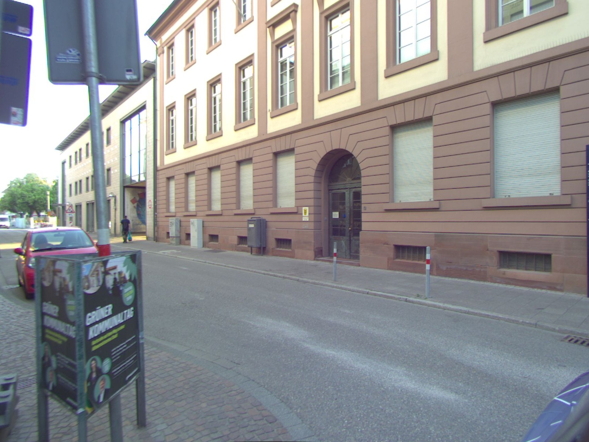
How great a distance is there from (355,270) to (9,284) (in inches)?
368

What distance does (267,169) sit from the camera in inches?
587

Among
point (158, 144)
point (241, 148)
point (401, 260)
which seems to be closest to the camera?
point (401, 260)

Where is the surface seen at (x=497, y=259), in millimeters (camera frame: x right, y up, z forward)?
(4632, -835, 8684)

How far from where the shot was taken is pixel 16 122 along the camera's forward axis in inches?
98.9

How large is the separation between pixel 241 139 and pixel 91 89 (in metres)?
14.5

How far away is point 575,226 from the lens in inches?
303

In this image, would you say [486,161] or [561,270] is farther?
[486,161]

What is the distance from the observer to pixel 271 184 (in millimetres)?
14803

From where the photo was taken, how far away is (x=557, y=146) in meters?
8.06

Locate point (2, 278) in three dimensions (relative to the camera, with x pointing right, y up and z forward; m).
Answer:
(-8.40, -1.60, 10.02)

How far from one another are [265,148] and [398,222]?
683 cm

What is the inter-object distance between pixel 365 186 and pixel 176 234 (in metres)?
13.3

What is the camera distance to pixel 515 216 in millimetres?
8474

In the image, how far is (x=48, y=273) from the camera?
723cm

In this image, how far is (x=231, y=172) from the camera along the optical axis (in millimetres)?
17018

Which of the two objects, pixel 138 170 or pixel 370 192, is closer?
pixel 370 192

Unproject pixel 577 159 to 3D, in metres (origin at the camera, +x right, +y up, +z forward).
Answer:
(5.64, 1.18, 7.64)

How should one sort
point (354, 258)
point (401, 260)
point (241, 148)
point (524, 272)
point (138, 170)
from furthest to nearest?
1. point (138, 170)
2. point (241, 148)
3. point (354, 258)
4. point (401, 260)
5. point (524, 272)

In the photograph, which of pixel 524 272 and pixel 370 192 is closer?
pixel 524 272

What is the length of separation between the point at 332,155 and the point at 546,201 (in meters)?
6.57

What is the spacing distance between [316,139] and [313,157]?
1.99 ft

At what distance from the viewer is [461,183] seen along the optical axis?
929 centimetres
